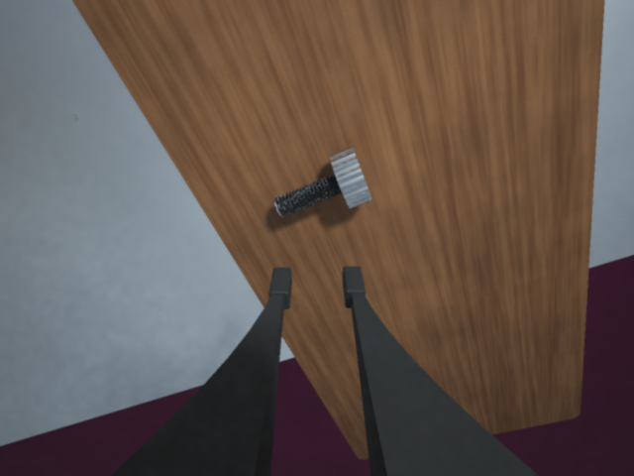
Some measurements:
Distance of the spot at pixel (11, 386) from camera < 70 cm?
Yes

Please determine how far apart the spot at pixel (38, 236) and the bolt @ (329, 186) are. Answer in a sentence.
The Euclidean distance from the spot at pixel (38, 236) to the bolt @ (329, 186) measures 24.1 cm.

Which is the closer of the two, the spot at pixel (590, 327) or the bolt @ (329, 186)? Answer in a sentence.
Of the two, the spot at pixel (590, 327) and the bolt @ (329, 186), the one nearest the camera is the bolt @ (329, 186).

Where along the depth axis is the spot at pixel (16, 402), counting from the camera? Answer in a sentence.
The spot at pixel (16, 402) appears at a camera distance of 37.0 cm.

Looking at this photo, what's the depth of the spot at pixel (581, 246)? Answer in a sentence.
The spot at pixel (581, 246) has a depth from the camera of 26.6 cm.

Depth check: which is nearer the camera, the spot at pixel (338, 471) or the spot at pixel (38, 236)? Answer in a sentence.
From the camera's viewpoint, the closer of the spot at pixel (338, 471) and the spot at pixel (38, 236) is the spot at pixel (38, 236).

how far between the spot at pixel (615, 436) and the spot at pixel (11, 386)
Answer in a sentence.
distance from the spot at pixel (615, 436) to the spot at pixel (11, 386) is roughly 254.1 cm

